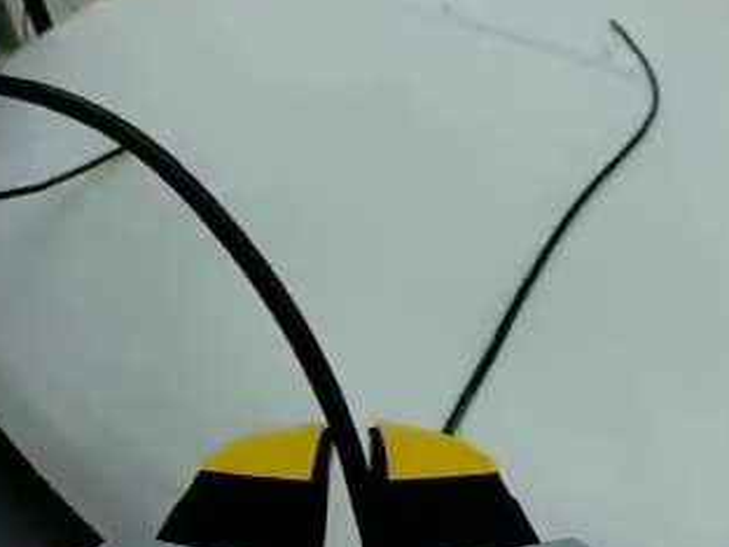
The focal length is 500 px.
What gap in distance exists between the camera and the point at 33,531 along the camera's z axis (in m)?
0.207

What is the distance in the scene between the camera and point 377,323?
0.292 metres

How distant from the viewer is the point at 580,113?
409 mm

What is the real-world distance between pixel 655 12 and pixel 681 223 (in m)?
0.443

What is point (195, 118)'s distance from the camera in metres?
0.407

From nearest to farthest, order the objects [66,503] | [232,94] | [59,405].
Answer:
1. [66,503]
2. [59,405]
3. [232,94]

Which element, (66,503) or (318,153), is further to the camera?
(318,153)

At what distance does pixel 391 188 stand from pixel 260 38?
273 mm

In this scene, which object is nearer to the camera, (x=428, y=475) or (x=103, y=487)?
(x=428, y=475)

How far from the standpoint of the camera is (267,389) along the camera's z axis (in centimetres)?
26.6

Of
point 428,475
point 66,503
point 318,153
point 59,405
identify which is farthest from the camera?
point 318,153

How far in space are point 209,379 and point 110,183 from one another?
198 mm

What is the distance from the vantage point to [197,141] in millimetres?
389

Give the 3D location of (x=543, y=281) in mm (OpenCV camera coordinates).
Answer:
(115, 8, 306)

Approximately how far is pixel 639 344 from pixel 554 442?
0.087m

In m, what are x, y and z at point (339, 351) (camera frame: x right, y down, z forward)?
(-0.013, 0.045, 0.280)

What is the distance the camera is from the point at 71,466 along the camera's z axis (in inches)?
9.08

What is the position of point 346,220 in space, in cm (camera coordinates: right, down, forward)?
(-1.2, -3.6, 33.7)

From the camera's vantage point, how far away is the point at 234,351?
279 mm

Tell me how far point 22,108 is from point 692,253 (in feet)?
2.156

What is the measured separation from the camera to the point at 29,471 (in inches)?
9.07

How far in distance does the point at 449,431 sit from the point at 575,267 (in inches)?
5.58

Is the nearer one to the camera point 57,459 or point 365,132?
point 57,459
